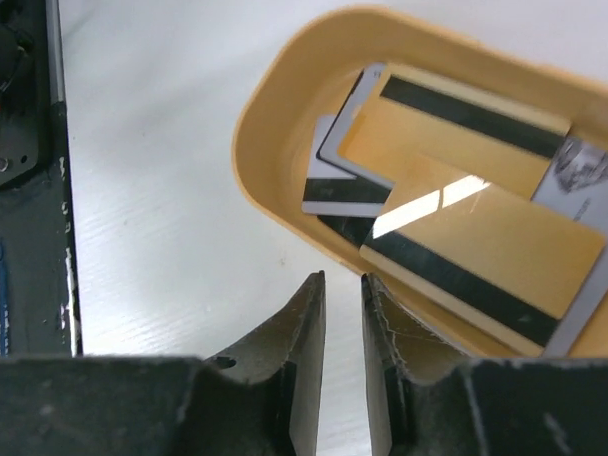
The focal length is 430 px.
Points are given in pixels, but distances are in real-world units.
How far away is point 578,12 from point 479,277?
0.433 feet

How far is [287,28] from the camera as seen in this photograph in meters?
0.258

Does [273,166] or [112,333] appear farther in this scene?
[112,333]

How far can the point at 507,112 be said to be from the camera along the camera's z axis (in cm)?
17.8

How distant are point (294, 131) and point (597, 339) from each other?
6.41 inches

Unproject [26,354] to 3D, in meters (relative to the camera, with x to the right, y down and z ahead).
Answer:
(-0.176, 0.081, 0.292)

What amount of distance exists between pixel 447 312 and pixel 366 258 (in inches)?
1.66

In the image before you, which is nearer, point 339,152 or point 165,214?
point 339,152

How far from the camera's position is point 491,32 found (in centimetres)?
20.2

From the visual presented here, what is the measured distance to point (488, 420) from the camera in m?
0.030

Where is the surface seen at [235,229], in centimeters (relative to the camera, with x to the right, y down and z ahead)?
(-3.7, 0.1, 24.3)

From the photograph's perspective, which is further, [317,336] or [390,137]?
[390,137]

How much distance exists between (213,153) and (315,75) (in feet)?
0.266

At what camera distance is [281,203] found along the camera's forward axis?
21.3cm

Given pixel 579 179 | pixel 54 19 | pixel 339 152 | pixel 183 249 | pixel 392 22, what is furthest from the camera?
pixel 54 19

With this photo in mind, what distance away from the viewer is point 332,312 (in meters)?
0.207

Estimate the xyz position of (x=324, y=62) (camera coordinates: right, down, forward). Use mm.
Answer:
(11, -82, 215)

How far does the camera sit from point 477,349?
0.164 metres

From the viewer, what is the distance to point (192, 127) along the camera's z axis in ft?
0.900

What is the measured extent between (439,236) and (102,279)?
20.8 centimetres

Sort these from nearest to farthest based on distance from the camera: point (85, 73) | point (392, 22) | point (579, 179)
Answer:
point (579, 179), point (392, 22), point (85, 73)

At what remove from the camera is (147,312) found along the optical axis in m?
0.257

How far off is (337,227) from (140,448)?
178mm
